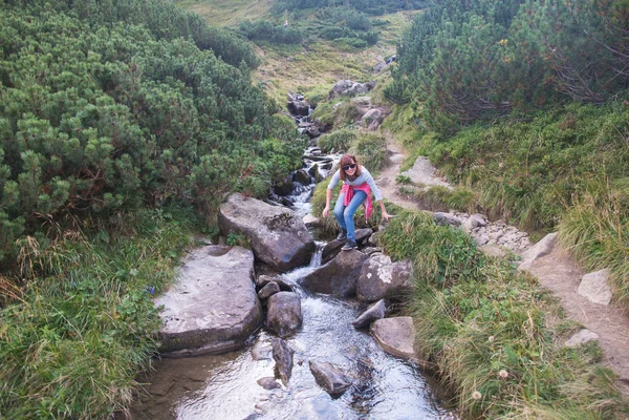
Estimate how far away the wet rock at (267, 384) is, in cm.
577.3
